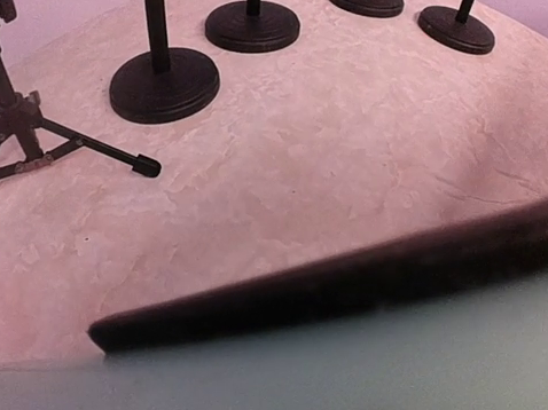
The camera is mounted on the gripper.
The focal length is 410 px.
Q1. Please tell me the depth of pixel x=269, y=175 as seen from the camera. Roughly is fine.
A1. 12 inches

Q2. I want to know how far pixel x=39, y=30 is from the camera. Roughly is fine.
A2. 16 inches

Q3. Which of these two is further from the camera: pixel x=513, y=158, pixel x=501, y=88?
A3. Pixel x=501, y=88

